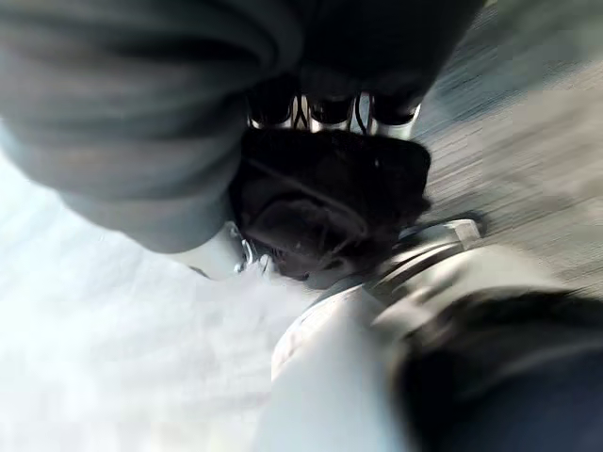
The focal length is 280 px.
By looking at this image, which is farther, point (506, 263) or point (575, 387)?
point (506, 263)

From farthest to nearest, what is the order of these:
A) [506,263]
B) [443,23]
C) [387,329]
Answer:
[506,263] → [387,329] → [443,23]

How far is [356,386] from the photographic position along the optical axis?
66 millimetres

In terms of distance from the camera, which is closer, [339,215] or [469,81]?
[339,215]

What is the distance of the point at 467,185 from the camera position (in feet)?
1.71

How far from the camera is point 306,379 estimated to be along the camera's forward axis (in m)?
0.08

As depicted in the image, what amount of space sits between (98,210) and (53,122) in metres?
0.02

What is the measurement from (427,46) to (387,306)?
79 millimetres

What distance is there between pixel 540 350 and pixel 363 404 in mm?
43

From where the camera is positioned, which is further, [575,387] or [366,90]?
[366,90]

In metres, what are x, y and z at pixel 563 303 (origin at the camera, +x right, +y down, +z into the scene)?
(0.075, 0.018, 0.078)

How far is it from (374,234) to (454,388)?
0.05m

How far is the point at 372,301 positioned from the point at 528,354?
41mm

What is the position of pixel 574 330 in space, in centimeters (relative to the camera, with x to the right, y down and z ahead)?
(6.7, 2.2, 6.7)

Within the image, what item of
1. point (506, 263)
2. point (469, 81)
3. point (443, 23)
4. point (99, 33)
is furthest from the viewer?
point (469, 81)

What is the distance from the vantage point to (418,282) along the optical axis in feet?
0.41

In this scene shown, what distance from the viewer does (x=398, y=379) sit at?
6.8 centimetres

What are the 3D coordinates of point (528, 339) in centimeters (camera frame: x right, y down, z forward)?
(5.6, 2.5, 6.8)

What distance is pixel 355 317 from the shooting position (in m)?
0.08

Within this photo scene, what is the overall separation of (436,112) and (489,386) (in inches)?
22.72

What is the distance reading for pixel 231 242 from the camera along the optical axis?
3.53 inches

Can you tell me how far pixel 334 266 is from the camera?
0.11m

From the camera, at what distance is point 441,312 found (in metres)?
0.09
